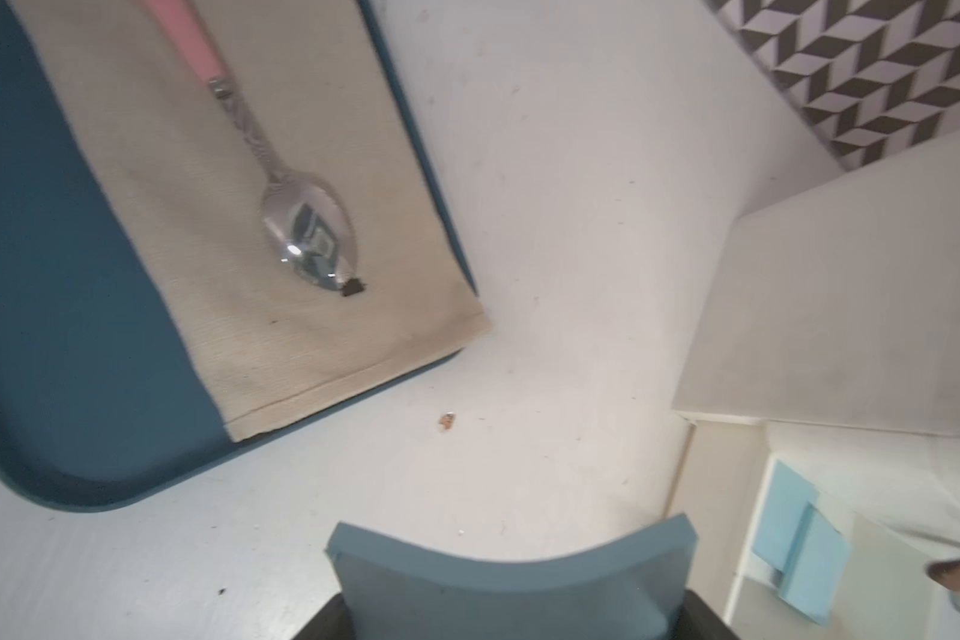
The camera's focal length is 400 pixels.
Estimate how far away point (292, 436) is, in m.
0.222
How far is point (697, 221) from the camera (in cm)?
33.8
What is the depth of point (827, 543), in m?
0.373
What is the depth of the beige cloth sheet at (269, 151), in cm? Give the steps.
Physical size ≈ 15.0 cm
Edge pixels: (118, 217), (392, 98)
Apparent size = √((392 - 118)² + (217 - 98)²) = 299 px
Distance from the camera = focal length × physical size / apparent size = 400 × 15.0 / 299 = 20.1 cm
